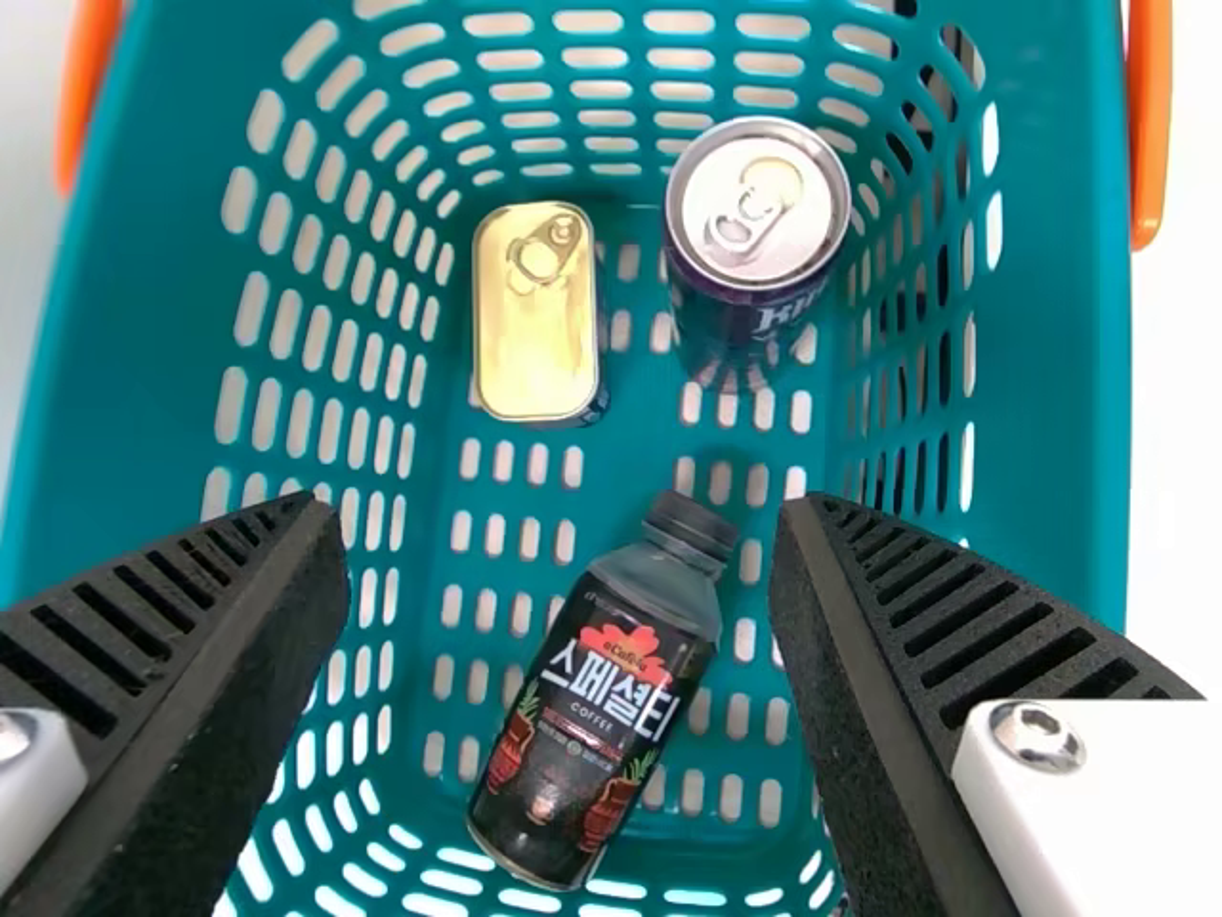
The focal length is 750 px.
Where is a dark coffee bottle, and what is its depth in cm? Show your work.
Position in the image: (602, 709)
Edges: (510, 872), (704, 508)
Span in pixels = sqrt((704 - 510)**2 + (872 - 508)**2) = 412 px
True span ~ 16.4 cm
Depth = focal length * true span / span in pixels = 750 * 16.4 / 412 = 29.9 cm
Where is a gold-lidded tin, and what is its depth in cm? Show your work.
Position in the image: (537, 316)
Edges: (525, 204), (539, 425)
Span in pixels = sqrt((539 - 525)**2 + (425 - 204)**2) = 221 px
True span ~ 10.3 cm
Depth = focal length * true span / span in pixels = 750 * 10.3 / 221 = 35.0 cm
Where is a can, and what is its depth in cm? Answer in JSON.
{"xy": [758, 211], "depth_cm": 22.4}
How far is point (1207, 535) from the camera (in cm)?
26.8
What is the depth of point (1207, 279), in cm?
27.8
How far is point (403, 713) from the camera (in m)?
0.363
